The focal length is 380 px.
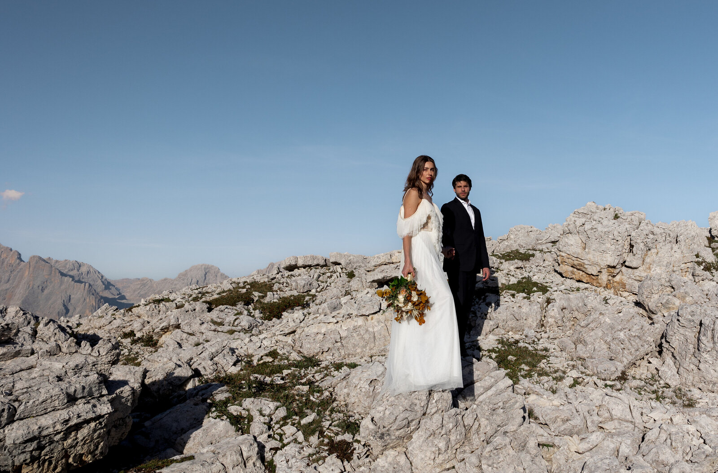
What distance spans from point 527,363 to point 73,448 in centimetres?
1039

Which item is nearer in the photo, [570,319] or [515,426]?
[515,426]

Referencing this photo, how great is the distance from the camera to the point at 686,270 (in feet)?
48.6

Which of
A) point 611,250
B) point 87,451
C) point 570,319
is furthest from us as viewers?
point 611,250

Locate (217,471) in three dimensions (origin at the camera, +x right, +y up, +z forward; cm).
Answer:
(-271, -452, 723)

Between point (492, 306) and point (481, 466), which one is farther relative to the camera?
point (492, 306)

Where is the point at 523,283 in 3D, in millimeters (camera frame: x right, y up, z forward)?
(6796, -1929, 15539)

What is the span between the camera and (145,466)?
7.36 m

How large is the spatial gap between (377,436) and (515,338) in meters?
6.92

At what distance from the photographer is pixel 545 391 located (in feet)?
29.0

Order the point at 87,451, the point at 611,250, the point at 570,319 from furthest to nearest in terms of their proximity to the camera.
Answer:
the point at 611,250 > the point at 570,319 > the point at 87,451

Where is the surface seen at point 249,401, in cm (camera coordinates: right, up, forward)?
(-282, -425, 968)

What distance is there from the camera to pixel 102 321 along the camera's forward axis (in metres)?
20.2

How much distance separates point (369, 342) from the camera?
503 inches

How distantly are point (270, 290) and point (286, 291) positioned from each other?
3.20 ft

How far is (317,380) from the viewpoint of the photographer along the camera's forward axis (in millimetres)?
11070

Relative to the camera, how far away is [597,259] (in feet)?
50.9

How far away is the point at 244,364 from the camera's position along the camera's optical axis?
12.6m

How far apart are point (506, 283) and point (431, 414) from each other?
931cm

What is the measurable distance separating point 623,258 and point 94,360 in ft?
59.9

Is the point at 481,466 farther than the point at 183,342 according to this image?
No

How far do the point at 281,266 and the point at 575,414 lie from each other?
2074 centimetres

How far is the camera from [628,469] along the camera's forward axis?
674 cm
